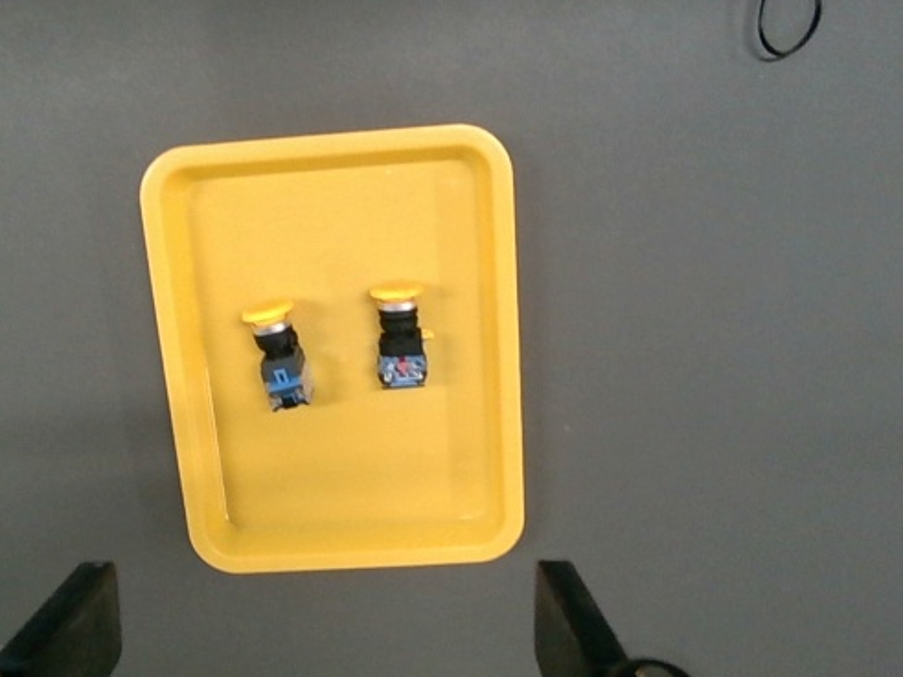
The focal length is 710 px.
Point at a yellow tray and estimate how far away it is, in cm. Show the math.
Position in the image: (368, 475)
Edge pixels: (324, 135), (346, 567)
Size in the image = √((346 - 324)² + (567 - 135)²) = 433 px
Physical size ≈ 33.3 cm
Distance = focal length · physical size / size in the image = 710 · 33.3 / 433 = 54.6 cm
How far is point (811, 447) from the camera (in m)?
0.56
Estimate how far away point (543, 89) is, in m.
0.51
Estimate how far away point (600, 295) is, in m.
0.54
